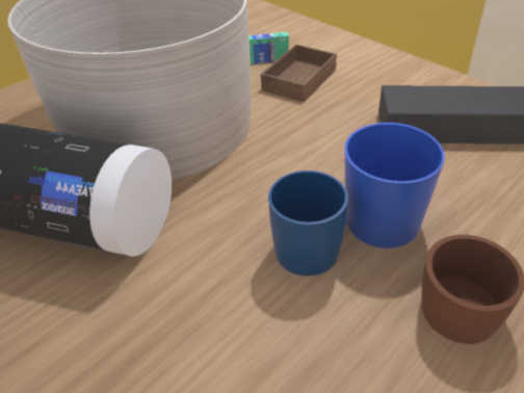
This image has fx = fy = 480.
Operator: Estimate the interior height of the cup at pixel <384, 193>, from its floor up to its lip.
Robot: 0.06 metres.
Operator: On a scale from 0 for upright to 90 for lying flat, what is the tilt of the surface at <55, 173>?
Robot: 59 deg.
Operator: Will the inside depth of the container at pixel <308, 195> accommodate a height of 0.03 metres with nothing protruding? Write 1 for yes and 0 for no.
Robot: 1
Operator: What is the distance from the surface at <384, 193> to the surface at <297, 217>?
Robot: 0.07 metres.
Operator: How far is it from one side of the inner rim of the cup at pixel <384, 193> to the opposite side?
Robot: 0.06 metres.
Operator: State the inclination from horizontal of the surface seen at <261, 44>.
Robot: 89 deg.
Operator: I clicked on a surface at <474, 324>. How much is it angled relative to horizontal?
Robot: 85 deg.
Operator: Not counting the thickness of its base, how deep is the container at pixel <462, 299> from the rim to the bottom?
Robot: 0.03 metres.
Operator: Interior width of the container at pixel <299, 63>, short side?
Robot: 0.04 metres.
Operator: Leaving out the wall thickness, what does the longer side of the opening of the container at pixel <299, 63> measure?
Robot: 0.07 metres.
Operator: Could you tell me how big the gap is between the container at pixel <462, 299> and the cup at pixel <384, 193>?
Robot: 0.03 metres.
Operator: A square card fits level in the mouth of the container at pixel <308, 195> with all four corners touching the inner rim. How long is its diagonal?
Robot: 0.04 metres.
